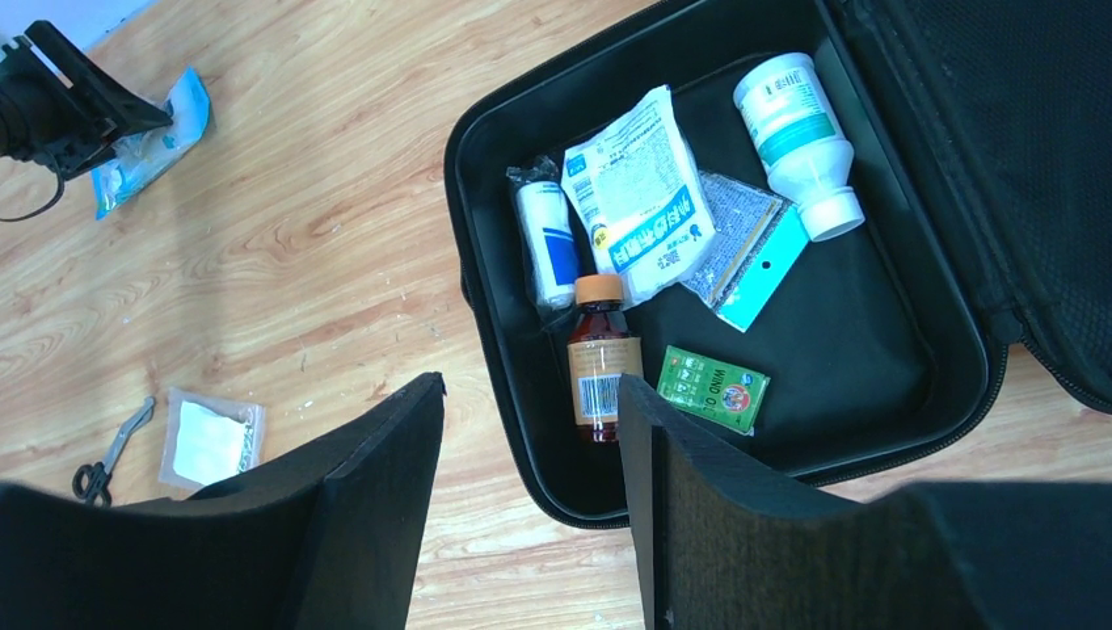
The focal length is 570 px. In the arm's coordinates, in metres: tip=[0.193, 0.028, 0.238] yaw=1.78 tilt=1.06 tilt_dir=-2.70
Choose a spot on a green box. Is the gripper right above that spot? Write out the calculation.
Green box: pixel (712, 387)
Where the gripper would land: (679, 393)
Error right in the image ≈ 0.023 m
Error up in the image ≈ 0.003 m
Image right, in the arm's axes = (cos(yaw), sin(yaw)) = (cos(1.78), sin(1.78)) = (-0.208, 0.978)
Image up, in the arm's axes = (-sin(yaw), cos(yaw)) = (-0.978, -0.208)
Move = error right * image right + error up * image up = 0.023 * (-0.208, 0.978) + 0.003 * (-0.978, -0.208) = (-0.008, 0.022) m
Goal = tip + move = (0.193, 0.028) + (-0.008, 0.022) = (0.185, 0.050) m
Length of the move = sqrt((-0.008)^2 + 0.022^2) = 0.023 m
Lined up (within 0.02 m)? 0.023 >= 0.02, so no
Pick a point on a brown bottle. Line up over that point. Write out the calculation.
Brown bottle: pixel (602, 361)
Where the gripper would land: (679, 393)
Error right in the image ≈ -0.035 m
Error up in the image ≈ 0.018 m
Image right, in the arm's axes = (cos(yaw), sin(yaw)) = (cos(1.78), sin(1.78)) = (-0.208, 0.978)
Image up, in the arm's axes = (-sin(yaw), cos(yaw)) = (-0.978, -0.208)
Move = error right * image right + error up * image up = -0.035 * (-0.208, 0.978) + 0.018 * (-0.978, -0.208) = (-0.010, -0.038) m
Goal = tip + move = (0.193, 0.028) + (-0.010, -0.038) = (0.183, -0.010) m
Length of the move = sqrt((-0.010)^2 + (-0.038)^2) = 0.039 m
Lined up already (within 0.02 m)? 0.039 >= 0.02, so no
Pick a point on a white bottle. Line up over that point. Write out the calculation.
White bottle: pixel (800, 138)
Where the gripper would land: (679, 393)
Error right in the image ≈ 0.077 m
Error up in the image ≈ 0.133 m
Image right, in the arm's axes = (cos(yaw), sin(yaw)) = (cos(1.78), sin(1.78)) = (-0.208, 0.978)
Image up, in the arm's axes = (-sin(yaw), cos(yaw)) = (-0.978, -0.208)
Move = error right * image right + error up * image up = 0.077 * (-0.208, 0.978) + 0.133 * (-0.978, -0.208) = (-0.146, 0.048) m
Goal = tip + move = (0.193, 0.028) + (-0.146, 0.048) = (0.047, 0.076) m
Length of the move = sqrt((-0.146)^2 + 0.048^2) = 0.154 m
Lined up already (within 0.02 m)? 0.154 >= 0.02, so no
